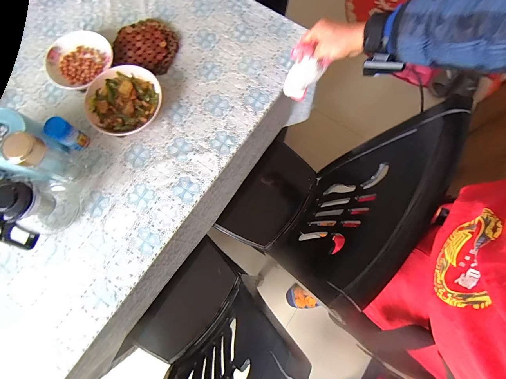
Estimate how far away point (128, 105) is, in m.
0.637
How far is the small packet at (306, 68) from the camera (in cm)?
55.8
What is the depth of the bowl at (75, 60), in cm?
69.4
